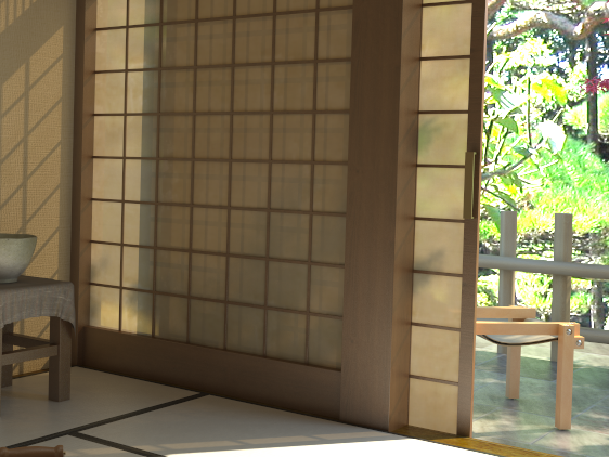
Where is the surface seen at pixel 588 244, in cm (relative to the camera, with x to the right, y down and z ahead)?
(289, 15, 1008)

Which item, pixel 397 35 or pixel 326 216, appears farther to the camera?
pixel 326 216

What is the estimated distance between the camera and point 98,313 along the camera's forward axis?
5.61 metres

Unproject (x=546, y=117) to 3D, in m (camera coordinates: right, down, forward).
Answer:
(2.49, -1.15, 10.12)

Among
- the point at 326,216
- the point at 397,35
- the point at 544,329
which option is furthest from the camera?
the point at 544,329

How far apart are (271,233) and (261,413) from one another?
90 cm

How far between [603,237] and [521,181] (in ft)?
3.20

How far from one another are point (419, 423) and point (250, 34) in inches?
83.3

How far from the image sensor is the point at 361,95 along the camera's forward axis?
14.8 ft

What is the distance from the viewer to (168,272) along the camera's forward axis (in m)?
5.30

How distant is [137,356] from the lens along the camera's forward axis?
212 inches

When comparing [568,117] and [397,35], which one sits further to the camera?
[568,117]

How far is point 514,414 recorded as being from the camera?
17.6 ft

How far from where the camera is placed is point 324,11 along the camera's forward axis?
469 centimetres

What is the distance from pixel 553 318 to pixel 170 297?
9.76ft

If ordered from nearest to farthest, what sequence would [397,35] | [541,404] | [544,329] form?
1. [397,35]
2. [544,329]
3. [541,404]

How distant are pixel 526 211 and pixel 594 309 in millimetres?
1191

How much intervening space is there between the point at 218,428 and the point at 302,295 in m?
0.82

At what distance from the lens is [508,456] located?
4.21 m

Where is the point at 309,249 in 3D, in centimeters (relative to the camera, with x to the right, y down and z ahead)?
(2, 10, 479)

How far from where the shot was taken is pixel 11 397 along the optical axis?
474cm

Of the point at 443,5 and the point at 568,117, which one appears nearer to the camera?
the point at 443,5

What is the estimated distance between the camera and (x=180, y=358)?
521cm
